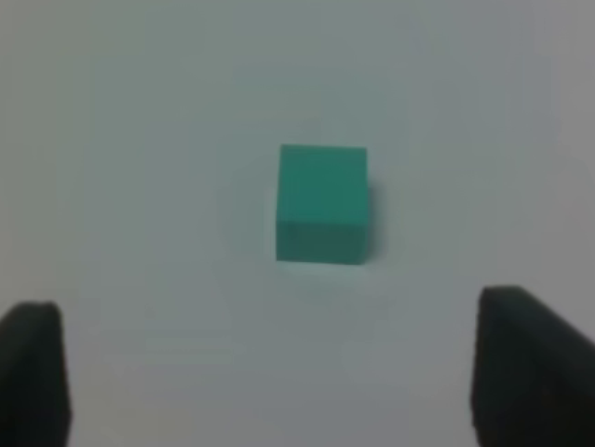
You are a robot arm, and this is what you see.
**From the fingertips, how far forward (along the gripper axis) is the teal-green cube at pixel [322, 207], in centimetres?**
~22.4 centimetres.

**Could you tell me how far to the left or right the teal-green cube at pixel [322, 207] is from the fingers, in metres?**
Right 0.043 metres.

